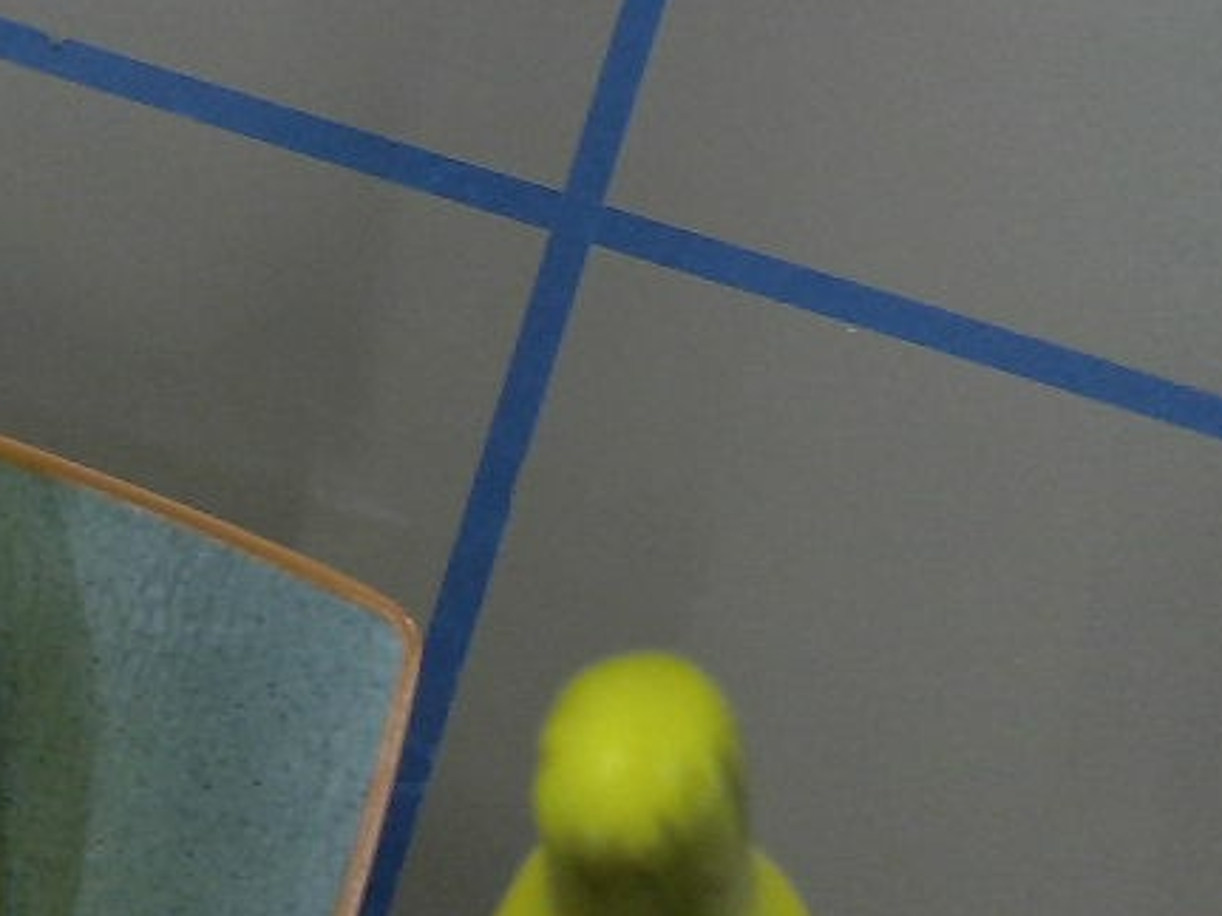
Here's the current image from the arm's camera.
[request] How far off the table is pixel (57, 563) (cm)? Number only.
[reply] 5.5
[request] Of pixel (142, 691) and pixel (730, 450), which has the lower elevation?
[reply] pixel (730, 450)
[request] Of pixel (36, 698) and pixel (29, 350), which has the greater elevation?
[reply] pixel (36, 698)
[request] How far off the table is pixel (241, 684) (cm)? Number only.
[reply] 5.8
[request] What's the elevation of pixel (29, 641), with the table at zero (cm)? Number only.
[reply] 4.8
